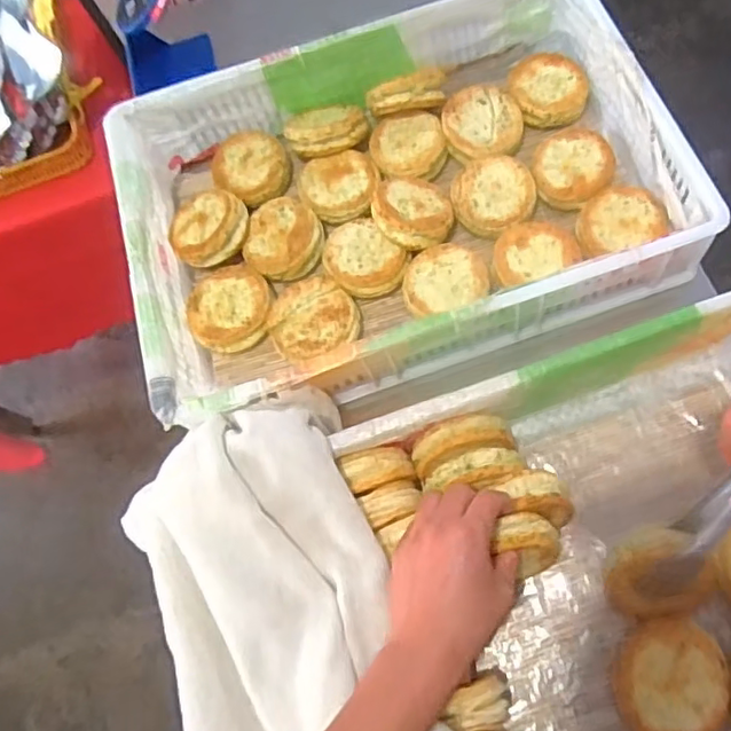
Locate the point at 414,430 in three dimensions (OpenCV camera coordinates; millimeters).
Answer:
(46, 59, 608)

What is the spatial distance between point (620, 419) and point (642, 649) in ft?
0.723

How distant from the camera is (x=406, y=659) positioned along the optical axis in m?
0.459

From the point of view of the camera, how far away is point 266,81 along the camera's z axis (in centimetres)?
80.7

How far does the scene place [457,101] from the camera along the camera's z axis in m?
0.799

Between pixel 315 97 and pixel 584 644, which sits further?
pixel 315 97

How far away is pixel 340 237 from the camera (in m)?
0.774

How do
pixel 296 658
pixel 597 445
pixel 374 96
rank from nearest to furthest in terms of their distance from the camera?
pixel 296 658
pixel 597 445
pixel 374 96

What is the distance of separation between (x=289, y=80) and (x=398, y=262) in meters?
0.275

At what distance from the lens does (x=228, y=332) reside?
761 millimetres

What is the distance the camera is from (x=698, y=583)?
54.6cm

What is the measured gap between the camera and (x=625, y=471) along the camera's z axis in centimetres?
65.3

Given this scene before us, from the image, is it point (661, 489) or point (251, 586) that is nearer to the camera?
point (251, 586)

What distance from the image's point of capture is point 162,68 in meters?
0.982

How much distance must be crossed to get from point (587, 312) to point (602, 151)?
198mm

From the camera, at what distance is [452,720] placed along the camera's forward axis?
528 millimetres

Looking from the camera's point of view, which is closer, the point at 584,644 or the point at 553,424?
the point at 584,644

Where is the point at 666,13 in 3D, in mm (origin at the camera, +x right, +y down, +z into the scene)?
(937, -1103, 1910)

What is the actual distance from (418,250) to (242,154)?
0.271m

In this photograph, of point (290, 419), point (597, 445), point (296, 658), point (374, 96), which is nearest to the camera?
point (296, 658)

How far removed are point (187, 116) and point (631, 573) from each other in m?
0.717

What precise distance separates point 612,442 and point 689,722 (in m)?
0.255

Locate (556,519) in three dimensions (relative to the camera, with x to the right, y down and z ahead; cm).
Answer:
(18.1, 14.5, 60.8)
